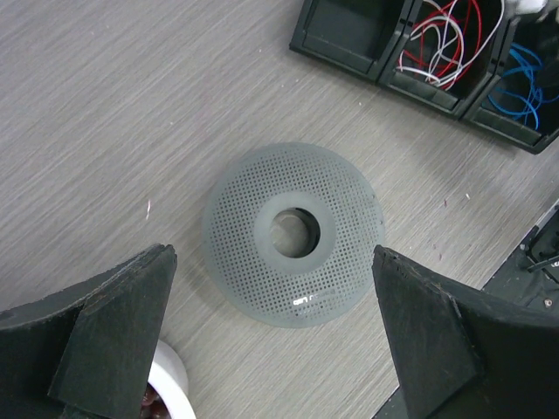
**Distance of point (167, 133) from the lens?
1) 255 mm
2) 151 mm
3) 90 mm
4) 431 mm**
4) 431 mm

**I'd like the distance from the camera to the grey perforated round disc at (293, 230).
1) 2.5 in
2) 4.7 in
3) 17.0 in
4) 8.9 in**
3) 17.0 in

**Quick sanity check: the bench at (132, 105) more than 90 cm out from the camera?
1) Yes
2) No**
2) No

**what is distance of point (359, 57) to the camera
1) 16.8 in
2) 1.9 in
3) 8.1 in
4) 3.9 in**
1) 16.8 in

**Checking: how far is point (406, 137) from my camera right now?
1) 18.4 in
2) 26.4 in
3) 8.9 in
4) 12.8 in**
1) 18.4 in

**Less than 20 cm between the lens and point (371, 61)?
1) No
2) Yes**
1) No

